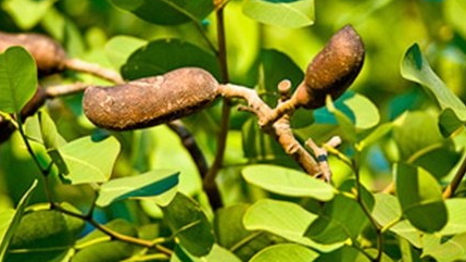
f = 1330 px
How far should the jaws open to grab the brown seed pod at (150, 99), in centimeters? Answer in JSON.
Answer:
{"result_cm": 2.2}
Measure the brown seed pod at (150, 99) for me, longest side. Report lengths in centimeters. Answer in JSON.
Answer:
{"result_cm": 6.2}
